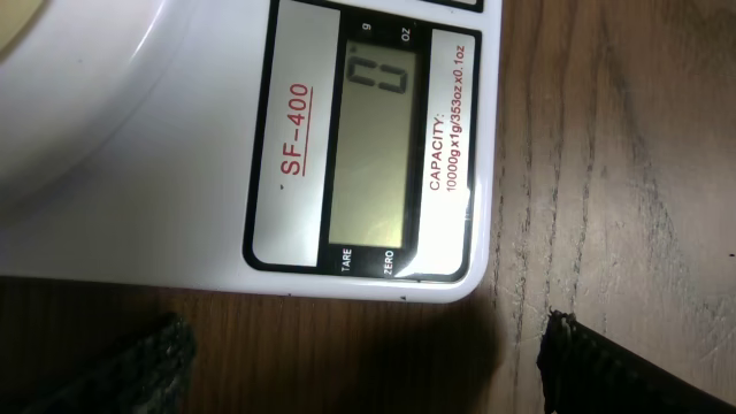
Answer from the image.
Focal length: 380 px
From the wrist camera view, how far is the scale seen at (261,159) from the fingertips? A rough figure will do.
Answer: 0.05m
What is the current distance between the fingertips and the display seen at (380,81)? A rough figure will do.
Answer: 0.07m
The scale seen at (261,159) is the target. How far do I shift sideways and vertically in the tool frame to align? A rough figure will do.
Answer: left 0.03m / up 0.04m
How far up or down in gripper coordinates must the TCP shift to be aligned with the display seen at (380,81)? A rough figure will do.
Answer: up 0.06m
